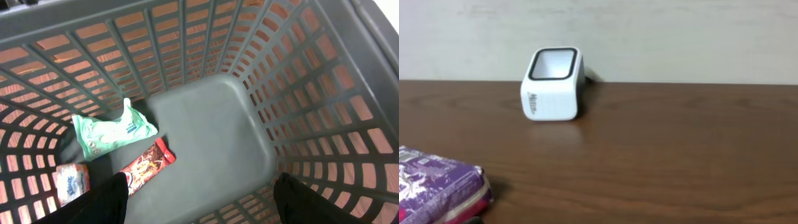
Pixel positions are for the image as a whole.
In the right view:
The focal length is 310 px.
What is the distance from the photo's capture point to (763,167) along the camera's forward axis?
0.355 metres

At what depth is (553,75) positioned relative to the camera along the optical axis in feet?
1.677

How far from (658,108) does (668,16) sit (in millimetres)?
167

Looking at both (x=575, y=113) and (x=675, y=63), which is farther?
(x=675, y=63)

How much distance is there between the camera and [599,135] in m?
0.463

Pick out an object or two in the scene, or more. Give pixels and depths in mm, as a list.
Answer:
- purple foil packet [400, 207]: 287 mm

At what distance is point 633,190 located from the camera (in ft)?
1.146

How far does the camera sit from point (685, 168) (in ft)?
1.227

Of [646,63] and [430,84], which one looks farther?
[430,84]

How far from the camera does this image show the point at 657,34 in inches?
22.22

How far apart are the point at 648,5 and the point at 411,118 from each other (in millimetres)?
454

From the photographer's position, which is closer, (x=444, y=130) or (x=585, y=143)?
(x=585, y=143)

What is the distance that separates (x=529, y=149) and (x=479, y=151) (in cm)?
7.4

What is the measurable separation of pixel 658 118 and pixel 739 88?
18.6 cm

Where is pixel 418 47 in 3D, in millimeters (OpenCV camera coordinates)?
(-372, -134, 708)

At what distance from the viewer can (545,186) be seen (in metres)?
0.376

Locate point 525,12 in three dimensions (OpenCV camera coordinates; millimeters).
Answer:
(-134, -186, 611)

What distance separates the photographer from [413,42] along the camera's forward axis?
706 mm
